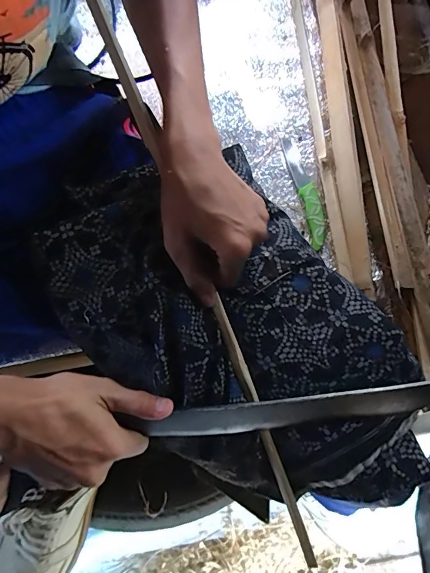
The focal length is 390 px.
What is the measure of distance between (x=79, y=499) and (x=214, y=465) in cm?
22.2

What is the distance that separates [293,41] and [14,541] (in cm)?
79.6

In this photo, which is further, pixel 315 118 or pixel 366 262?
pixel 315 118

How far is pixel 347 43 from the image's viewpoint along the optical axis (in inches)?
22.34

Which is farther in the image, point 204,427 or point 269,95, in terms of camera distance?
point 269,95

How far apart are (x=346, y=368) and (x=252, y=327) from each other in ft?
0.284

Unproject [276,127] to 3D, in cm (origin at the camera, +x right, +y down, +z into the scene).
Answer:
(8.9, -23.0, 54.9)

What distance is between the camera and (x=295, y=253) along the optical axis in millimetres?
351

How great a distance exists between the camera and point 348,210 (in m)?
0.484

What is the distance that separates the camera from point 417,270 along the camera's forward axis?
1.462ft

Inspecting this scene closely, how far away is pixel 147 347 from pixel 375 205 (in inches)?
13.31

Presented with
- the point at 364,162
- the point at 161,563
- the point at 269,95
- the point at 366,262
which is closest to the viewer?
the point at 366,262

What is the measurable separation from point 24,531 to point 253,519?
49.2 centimetres

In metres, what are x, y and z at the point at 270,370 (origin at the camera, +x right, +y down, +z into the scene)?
(0.048, 0.071, 0.333)

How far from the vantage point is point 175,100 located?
0.294m

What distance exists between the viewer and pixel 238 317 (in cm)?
33.6

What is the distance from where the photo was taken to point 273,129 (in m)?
0.548

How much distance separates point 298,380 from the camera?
0.331 meters

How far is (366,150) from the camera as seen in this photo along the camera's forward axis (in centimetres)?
50.4

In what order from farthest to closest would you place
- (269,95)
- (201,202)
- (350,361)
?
(269,95) > (350,361) > (201,202)

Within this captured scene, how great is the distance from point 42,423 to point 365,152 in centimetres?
47.8

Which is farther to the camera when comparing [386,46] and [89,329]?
[386,46]

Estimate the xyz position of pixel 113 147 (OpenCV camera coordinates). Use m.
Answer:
(-0.096, -0.132, 0.369)
